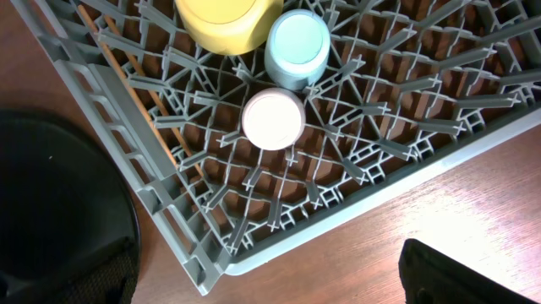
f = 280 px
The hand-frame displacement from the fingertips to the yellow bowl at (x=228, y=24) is 1.6 inches to the left, 2.9 inches up and 8.8 inches forward.
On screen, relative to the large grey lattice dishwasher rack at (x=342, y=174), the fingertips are lower.
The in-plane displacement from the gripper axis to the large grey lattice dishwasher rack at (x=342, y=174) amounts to 3.9 inches to the right and 4.3 inches down.
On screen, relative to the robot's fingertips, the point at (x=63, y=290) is lower.
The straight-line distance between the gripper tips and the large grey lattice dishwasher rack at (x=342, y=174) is 11.5 inches.
